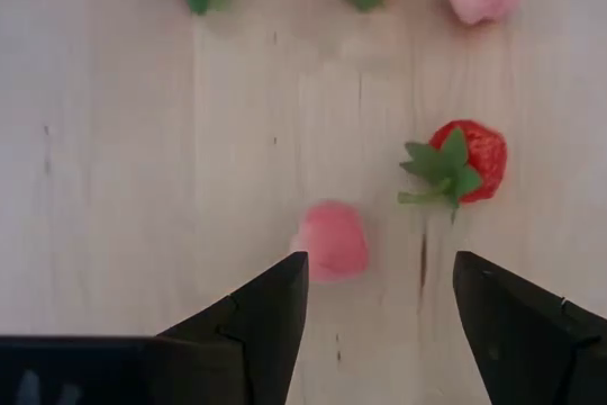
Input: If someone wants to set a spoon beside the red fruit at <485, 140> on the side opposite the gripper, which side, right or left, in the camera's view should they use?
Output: right
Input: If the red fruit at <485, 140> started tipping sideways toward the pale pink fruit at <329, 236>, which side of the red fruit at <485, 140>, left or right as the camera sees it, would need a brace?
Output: left
